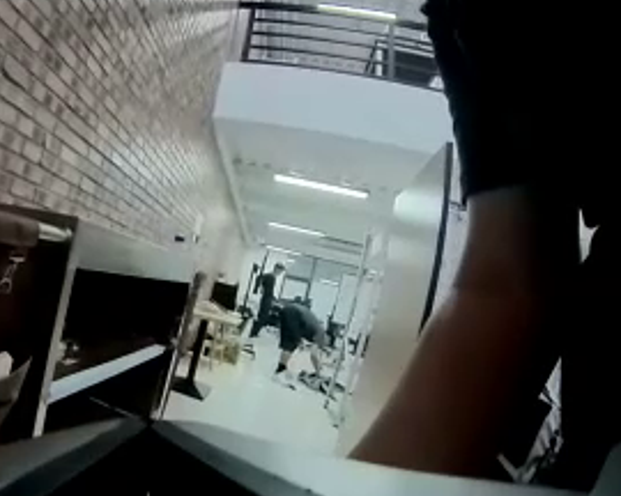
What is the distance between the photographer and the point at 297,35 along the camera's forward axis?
11.502ft

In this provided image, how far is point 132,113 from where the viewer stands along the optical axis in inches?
57.21

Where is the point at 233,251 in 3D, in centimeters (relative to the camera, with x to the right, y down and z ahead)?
(-122.7, 5.5, 568.9)

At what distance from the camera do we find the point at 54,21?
2.467ft

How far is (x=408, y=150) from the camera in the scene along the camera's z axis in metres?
3.33

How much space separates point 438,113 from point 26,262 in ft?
11.88

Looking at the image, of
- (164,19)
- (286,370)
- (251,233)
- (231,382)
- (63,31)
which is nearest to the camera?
(63,31)

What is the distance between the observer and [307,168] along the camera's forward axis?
4.16 m

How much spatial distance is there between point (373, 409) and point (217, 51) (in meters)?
2.97

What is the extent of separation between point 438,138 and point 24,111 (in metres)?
3.31

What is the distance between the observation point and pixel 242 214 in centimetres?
551.6

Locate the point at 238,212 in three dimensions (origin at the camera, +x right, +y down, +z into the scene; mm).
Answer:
(-1097, -566, 5448)

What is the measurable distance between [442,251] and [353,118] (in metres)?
2.05

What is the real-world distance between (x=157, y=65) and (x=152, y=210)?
0.88m

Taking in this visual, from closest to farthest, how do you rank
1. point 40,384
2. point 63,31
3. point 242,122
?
point 40,384, point 63,31, point 242,122

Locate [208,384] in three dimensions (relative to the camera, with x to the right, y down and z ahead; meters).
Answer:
(-0.966, 1.429, 3.372)

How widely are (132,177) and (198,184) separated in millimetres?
1554

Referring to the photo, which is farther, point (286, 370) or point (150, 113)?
point (286, 370)

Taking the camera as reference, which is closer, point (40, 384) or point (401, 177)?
point (40, 384)

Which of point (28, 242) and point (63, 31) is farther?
point (63, 31)

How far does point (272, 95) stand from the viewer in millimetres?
3180

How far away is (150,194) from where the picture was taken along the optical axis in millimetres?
1906

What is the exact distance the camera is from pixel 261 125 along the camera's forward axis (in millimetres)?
3202
